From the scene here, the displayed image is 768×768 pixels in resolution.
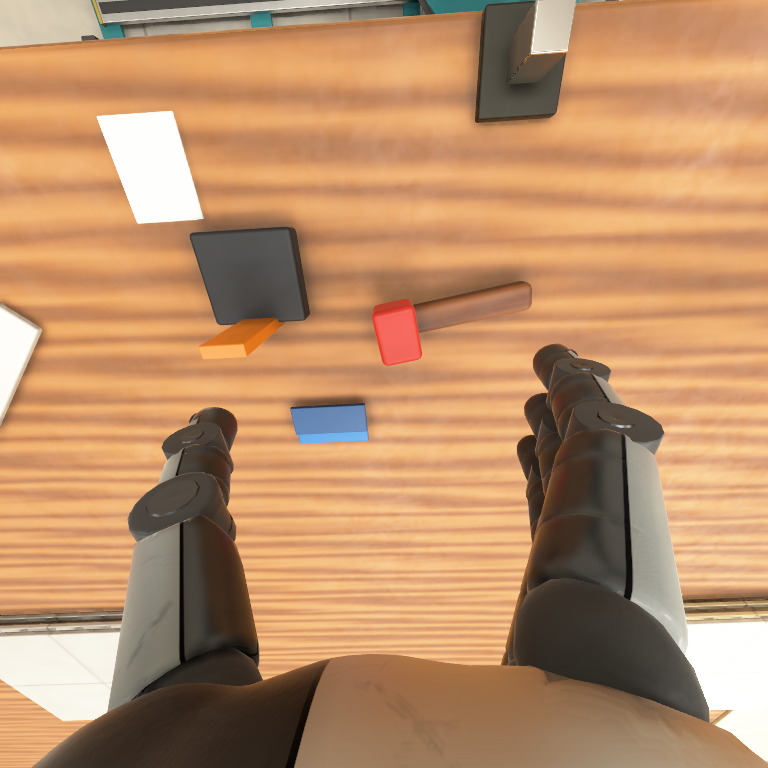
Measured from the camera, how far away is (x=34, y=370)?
0.48 m

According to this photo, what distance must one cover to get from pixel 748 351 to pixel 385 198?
63.3 cm

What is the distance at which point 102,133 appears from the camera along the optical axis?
347 mm

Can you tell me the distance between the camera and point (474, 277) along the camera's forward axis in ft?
1.39

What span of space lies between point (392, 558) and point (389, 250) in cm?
69.1

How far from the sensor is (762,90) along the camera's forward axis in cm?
33.4

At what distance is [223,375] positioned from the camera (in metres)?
0.49

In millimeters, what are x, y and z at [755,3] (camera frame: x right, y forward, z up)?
(387, 303, 396)

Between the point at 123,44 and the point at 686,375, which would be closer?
the point at 123,44

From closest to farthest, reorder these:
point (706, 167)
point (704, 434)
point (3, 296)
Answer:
point (706, 167)
point (3, 296)
point (704, 434)

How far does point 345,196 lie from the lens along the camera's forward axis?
377 mm

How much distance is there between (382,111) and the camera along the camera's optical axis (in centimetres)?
34.0

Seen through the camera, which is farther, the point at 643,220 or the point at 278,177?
the point at 643,220

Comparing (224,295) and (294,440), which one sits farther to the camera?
(294,440)

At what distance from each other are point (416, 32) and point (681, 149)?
13.58 inches

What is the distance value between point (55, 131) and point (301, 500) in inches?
25.71

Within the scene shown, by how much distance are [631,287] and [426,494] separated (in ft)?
1.66

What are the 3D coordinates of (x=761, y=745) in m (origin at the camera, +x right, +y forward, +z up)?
(1.741, 1.343, -1.667)

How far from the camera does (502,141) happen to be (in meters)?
0.35

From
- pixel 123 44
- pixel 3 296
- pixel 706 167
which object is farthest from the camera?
pixel 3 296

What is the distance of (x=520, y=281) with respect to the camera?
41.2 cm

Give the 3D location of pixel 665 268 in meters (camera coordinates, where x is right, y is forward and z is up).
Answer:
(0.405, 0.419, 0.166)

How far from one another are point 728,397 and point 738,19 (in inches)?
20.36
